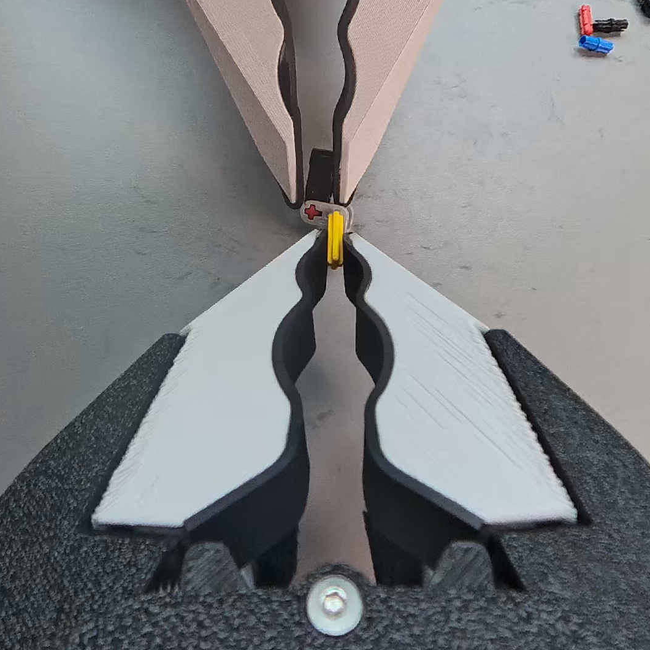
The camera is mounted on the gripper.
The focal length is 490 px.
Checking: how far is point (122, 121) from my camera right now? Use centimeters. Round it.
17 centimeters
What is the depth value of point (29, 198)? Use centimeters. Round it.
16 centimeters
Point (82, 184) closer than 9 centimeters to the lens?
No
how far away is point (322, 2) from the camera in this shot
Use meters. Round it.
0.20 meters
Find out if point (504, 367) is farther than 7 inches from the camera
No
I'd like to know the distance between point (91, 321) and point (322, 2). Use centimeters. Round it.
16 centimeters
